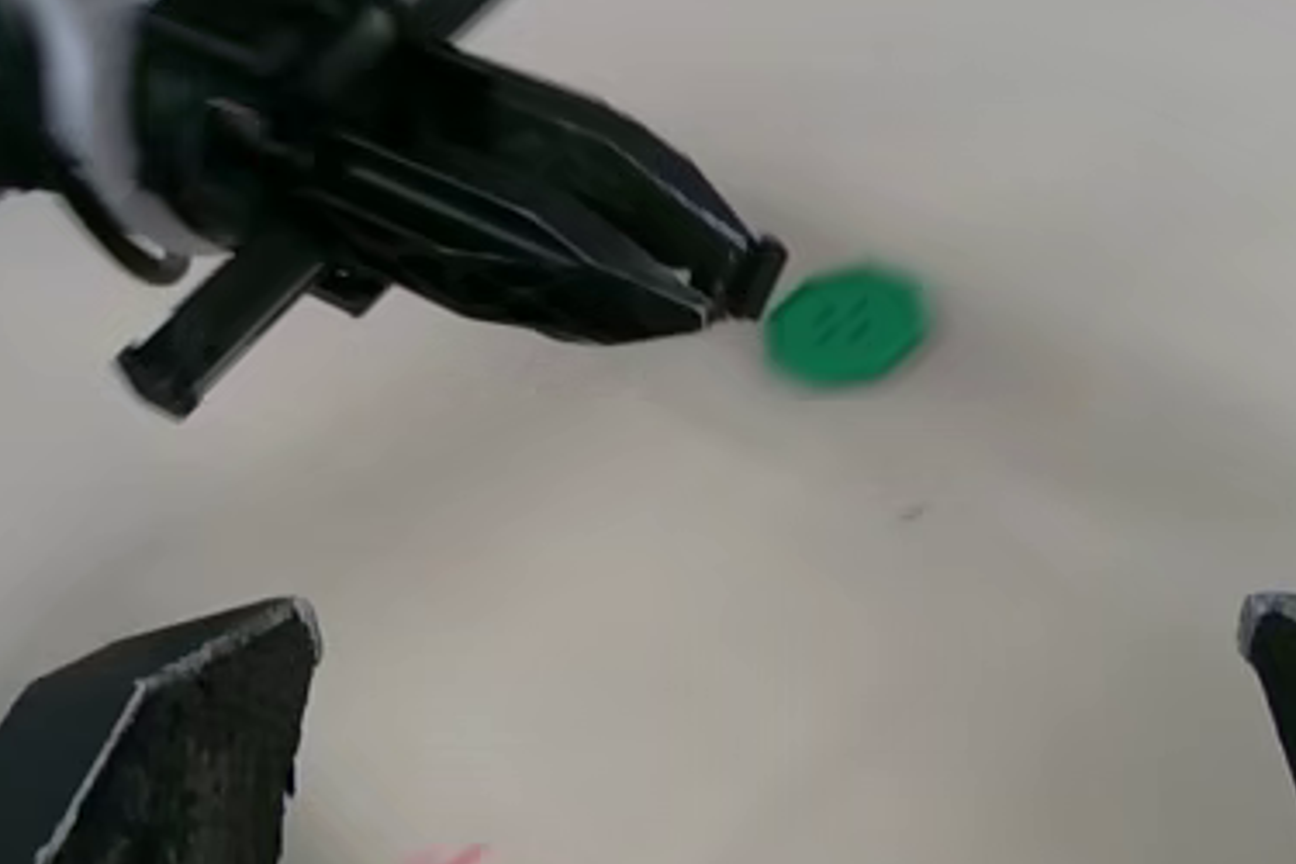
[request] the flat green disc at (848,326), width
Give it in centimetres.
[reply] 4.9
